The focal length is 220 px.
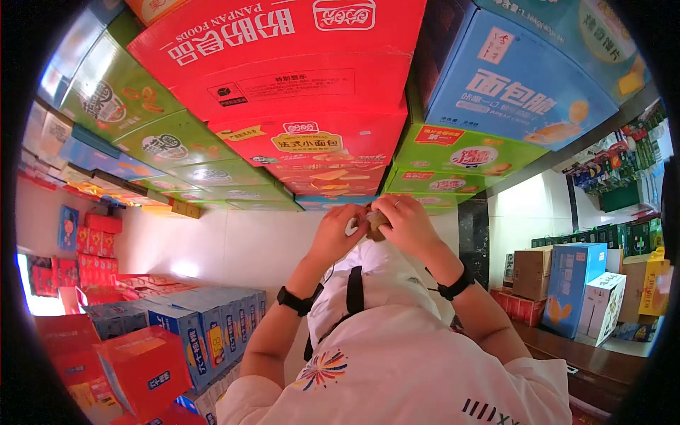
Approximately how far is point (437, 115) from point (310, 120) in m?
0.239

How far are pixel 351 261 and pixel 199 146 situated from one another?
0.723 metres

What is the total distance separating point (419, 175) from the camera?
0.660 m

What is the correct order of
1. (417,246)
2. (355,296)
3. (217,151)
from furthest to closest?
(217,151) > (355,296) > (417,246)

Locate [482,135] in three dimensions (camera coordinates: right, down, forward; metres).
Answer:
(0.301, -0.167, 0.396)

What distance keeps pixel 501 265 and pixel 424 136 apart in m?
1.343

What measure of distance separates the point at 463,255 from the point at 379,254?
0.880 meters

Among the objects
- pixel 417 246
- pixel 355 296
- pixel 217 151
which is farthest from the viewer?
pixel 217 151

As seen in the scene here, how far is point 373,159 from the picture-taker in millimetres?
540

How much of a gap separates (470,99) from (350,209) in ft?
0.924

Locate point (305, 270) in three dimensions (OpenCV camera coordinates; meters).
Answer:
(-0.068, 0.097, 0.342)

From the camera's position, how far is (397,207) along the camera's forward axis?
0.316 meters

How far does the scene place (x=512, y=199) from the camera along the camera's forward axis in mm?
1329

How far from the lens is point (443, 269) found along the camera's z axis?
311 mm

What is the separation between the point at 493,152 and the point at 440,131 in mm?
196

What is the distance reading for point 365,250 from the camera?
0.826 m

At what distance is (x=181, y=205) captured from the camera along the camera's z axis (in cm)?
111.3

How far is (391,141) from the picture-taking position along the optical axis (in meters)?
0.444

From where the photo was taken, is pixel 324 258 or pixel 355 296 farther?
pixel 355 296

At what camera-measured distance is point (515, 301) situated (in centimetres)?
90.6

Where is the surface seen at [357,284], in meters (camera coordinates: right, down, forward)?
(0.022, 0.152, 0.431)
